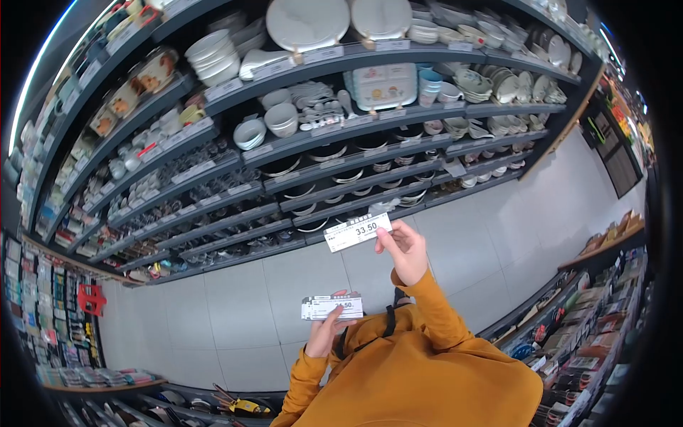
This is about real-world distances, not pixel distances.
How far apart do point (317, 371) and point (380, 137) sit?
891 millimetres

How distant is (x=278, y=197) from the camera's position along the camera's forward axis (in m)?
1.034

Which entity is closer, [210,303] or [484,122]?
[484,122]

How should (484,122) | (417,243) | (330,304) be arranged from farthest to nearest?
(484,122) > (330,304) > (417,243)

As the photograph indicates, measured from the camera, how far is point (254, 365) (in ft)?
4.175

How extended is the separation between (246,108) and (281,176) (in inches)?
13.32

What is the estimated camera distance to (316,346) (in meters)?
0.357

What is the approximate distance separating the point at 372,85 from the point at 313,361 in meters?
0.802

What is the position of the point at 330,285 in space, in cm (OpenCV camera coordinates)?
(1.1, 48.4, 151.3)

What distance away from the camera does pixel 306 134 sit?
685mm

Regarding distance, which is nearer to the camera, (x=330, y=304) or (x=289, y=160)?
(x=330, y=304)

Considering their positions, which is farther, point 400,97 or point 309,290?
point 309,290

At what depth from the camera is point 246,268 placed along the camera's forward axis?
1.608m

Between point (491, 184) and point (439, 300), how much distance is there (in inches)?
68.80

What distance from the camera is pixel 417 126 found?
0.876 m

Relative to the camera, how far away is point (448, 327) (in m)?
0.316

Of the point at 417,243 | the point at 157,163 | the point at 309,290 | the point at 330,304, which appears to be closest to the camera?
the point at 417,243

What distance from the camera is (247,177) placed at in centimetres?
84.2

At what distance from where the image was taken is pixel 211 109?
46.7 cm

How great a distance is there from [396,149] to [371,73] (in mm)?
361

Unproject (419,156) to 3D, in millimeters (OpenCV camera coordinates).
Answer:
(470, -320, 1042)

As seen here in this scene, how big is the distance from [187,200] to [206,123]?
57.5 cm

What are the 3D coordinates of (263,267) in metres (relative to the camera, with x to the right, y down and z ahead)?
(-0.509, 0.376, 1.601)
